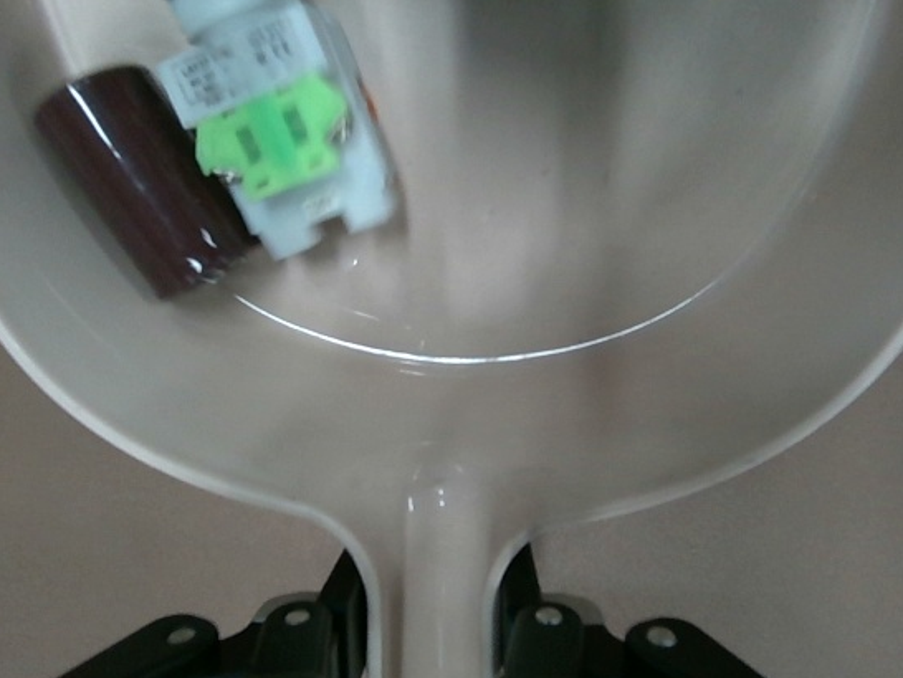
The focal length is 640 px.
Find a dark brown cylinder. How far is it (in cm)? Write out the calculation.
Pixel: (134, 184)
Edges: (97, 209), (194, 146)
Size in the image = √((194 - 97)² + (209 - 146)²) = 116 px
Physical size ≈ 2.8 cm
Distance = focal length · physical size / size in the image = 640 · 2.8 / 116 = 15.4 cm
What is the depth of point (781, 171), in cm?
16.7
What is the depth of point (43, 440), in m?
0.21
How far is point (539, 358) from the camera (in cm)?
18.6
